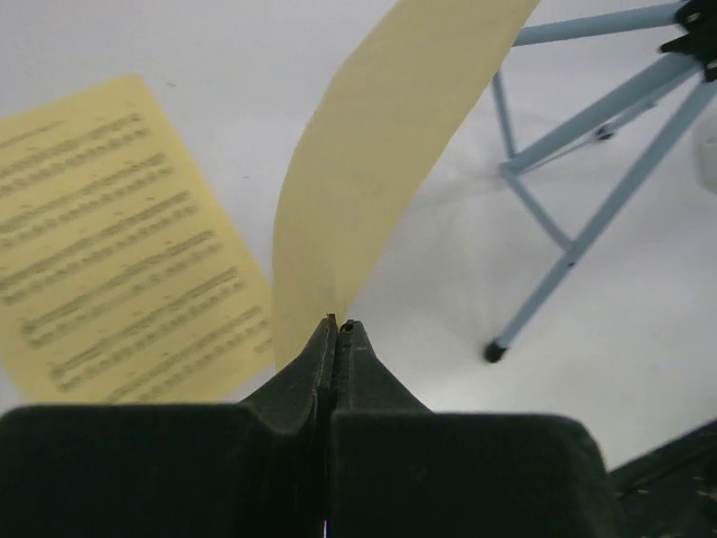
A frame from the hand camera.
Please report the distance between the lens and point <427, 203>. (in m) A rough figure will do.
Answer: 0.48
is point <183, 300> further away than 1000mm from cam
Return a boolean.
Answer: false
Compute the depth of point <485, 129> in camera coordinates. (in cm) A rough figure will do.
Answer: 52
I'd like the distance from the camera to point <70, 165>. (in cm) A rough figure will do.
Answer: 38
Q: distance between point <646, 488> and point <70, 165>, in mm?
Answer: 695
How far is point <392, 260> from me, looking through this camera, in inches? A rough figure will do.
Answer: 18
